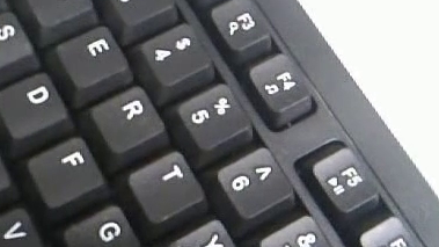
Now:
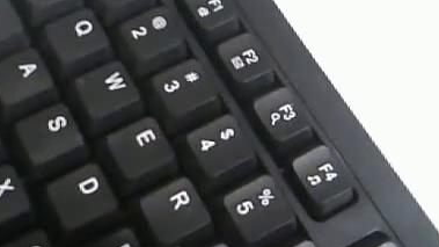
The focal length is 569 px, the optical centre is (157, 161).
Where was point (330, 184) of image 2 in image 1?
[288, 93]
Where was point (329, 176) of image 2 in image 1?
[287, 85]
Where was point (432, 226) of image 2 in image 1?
[391, 135]
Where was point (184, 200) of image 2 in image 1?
[138, 109]
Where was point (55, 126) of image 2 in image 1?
[3, 36]
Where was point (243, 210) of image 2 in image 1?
[198, 119]
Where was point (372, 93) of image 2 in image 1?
[336, 10]
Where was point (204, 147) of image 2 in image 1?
[159, 57]
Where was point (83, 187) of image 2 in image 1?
[33, 96]
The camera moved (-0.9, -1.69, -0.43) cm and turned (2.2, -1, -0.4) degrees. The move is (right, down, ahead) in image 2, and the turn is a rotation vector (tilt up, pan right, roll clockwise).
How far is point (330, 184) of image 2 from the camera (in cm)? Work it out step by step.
Match in image 1: (288, 93)
Lens distortion: small
With the camera's turn undone = (288, 93) rotated by (-2.2, 1, 0.4) degrees = (298, 116)
Shift in y = 116 - 184 = -68 px
Pixels from centre = 116 - 161 = -45 px
Depth = (focal length * move down - pixels from centre * move ahead) / shift = (569 * (-1.69) - (-45) * (-0.43)) / (-68) = (-961.61 - 19.35) / (-68) = -980.96 / (-68) = 14.4 cm
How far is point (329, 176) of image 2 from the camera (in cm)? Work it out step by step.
Match in image 1: (287, 85)
Lens distortion: small
With the camera's turn undone = (287, 85) rotated by (-2.2, 1, 0.4) degrees = (297, 108)
Shift in y = 108 - 176 = -68 px
Pixels from centre = 108 - 161 = -53 px
Depth = (focal length * move down - pixels from centre * move ahead) / shift = (569 * (-1.69) - (-53) * (-0.43)) / (-68) = (-961.61 - 22.79) / (-68) = -984.4 / (-68) = 14.5 cm
